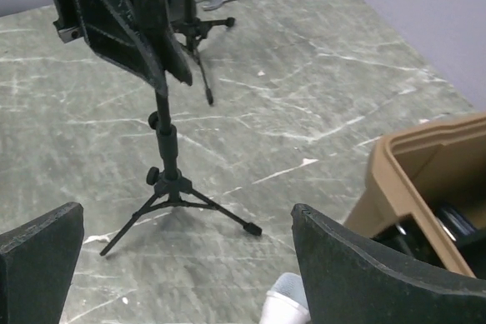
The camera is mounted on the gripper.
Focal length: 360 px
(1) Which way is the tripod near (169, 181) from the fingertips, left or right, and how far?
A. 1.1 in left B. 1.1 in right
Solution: A
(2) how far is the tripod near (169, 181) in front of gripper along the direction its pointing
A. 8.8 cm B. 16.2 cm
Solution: B
